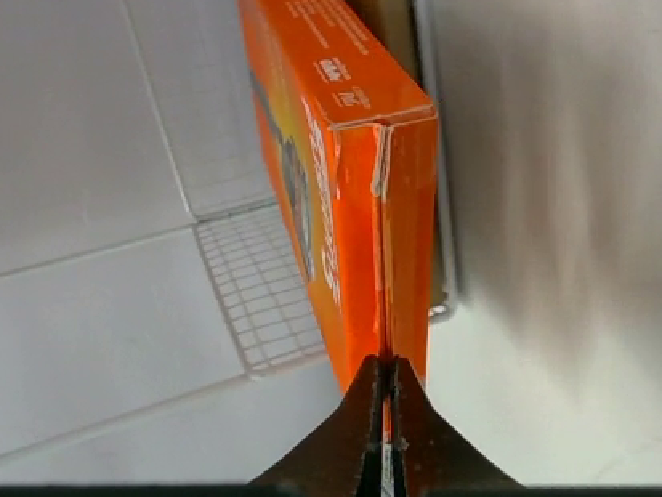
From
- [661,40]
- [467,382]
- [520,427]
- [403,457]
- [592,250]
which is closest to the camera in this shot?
[403,457]

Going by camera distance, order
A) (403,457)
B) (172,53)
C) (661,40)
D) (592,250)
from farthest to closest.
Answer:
(172,53), (592,250), (661,40), (403,457)

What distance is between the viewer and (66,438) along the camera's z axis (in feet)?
1.432

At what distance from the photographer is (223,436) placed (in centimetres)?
45.9

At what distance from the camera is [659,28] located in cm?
10.9

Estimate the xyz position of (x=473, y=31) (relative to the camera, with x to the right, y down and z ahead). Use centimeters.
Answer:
(3.9, -5.9, 17.1)

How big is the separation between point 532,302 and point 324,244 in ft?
0.216

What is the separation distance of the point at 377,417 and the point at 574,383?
9.1 centimetres

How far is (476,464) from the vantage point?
0.269 ft

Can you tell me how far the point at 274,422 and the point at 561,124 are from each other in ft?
1.215

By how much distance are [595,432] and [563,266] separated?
48 mm

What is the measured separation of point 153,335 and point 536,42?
0.348m

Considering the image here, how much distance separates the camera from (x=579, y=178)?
0.469ft

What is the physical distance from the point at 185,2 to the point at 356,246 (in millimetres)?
284

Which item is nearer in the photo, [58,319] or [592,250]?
[592,250]

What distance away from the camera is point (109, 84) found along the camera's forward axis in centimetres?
38.0

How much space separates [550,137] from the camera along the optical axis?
0.150 meters

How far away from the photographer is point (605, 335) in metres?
0.149

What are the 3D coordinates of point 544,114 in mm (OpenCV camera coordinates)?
(52, -33, 150)

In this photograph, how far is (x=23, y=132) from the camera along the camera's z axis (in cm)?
38.3

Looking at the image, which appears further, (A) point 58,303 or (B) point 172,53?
(A) point 58,303

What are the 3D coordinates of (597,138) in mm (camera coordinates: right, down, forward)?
(58, -24, 133)

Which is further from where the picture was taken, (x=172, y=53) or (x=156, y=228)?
(x=156, y=228)
